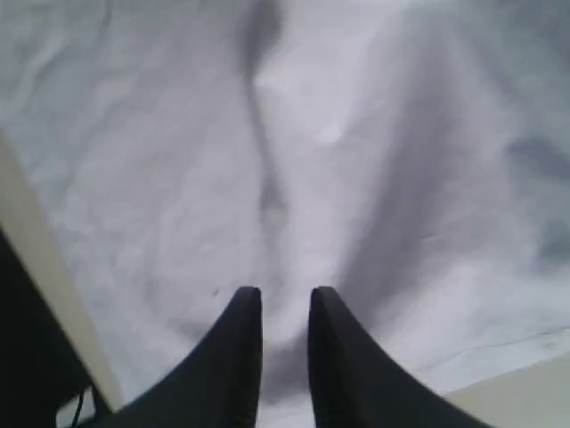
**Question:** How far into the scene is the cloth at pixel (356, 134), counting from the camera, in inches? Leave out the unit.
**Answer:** 8.2

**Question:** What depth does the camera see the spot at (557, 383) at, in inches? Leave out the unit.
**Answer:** 7.8

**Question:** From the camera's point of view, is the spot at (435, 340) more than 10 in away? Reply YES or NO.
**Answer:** NO

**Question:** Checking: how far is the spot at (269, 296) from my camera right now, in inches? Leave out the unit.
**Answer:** 8.7

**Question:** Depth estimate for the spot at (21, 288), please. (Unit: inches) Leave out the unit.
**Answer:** 9.9

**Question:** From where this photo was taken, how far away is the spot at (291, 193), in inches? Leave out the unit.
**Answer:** 8.5

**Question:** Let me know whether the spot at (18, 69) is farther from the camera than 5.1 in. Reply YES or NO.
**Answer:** YES

